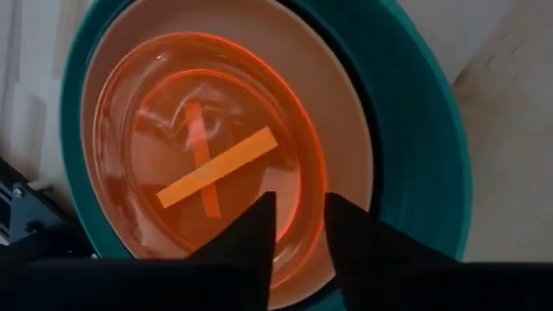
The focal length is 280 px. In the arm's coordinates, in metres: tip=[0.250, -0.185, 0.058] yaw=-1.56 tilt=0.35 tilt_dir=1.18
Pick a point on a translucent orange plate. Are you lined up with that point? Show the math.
Translucent orange plate: at (208, 139)
Going straight down, the gripper lands at: (319, 183)
Gap right in the picture ≈ -0.062 m
Gap up in the picture ≈ 0.020 m
Picture right, in the arm's axes = (cos(yaw), sin(yaw)) = (cos(-1.56), sin(-1.56)) = (0.011, -1.000)
Picture up, in the arm's axes = (-sin(yaw), cos(yaw)) = (1.000, 0.011)
Move = gap right · picture right + gap up · picture up = -0.062 · (0.011, -1.000) + 0.020 · (1.000, 0.011) = (0.019, 0.062) m
New position = tip + move = (0.250, -0.185) + (0.019, 0.062) = (0.269, -0.123) m
Distance to move = √(0.019² + 0.062²) = 0.065 m
Lined up (within 0.02 m)? 0.065 ≥ 0.02, so no
